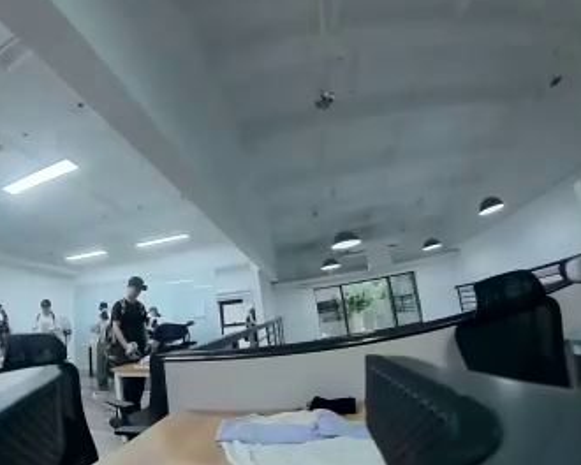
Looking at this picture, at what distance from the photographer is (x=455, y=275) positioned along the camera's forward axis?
675.0 centimetres

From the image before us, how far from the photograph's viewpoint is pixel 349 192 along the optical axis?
5.704 m

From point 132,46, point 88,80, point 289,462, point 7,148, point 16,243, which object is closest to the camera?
point 289,462

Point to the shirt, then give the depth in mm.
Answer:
(300, 446), 674 mm

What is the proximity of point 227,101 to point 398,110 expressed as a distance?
2.389 metres

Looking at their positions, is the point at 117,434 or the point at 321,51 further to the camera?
the point at 321,51

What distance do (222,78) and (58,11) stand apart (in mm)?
2286

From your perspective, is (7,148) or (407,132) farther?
(407,132)

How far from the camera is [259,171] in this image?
4.453m

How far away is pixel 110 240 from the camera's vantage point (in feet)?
17.433

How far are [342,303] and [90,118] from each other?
6.308 meters

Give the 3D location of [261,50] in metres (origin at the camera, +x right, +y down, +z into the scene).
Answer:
(-0.206, -1.826, 2.389)

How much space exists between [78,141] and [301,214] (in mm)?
4660

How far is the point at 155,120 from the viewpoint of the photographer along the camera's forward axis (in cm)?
117.9

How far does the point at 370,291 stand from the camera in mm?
6697

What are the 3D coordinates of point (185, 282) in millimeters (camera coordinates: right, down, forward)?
(-2247, 1113, 5427)

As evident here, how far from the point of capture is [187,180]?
1774 millimetres

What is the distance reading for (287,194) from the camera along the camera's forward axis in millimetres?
5311
